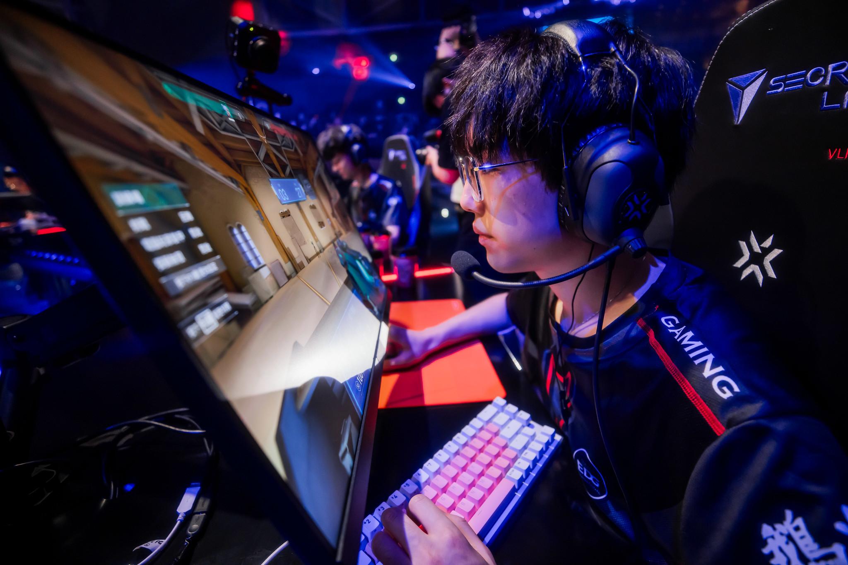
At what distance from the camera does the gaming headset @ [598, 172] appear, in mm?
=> Roughly 357 millimetres.
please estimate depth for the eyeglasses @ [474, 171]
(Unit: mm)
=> Roughly 440 millimetres.
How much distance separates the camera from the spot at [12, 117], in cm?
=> Roughly 18.3 centimetres.
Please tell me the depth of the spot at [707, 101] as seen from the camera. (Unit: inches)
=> Roughly 19.2 inches.
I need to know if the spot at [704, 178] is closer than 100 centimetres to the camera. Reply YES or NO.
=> YES.
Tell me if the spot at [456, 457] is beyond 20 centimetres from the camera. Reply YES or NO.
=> YES.
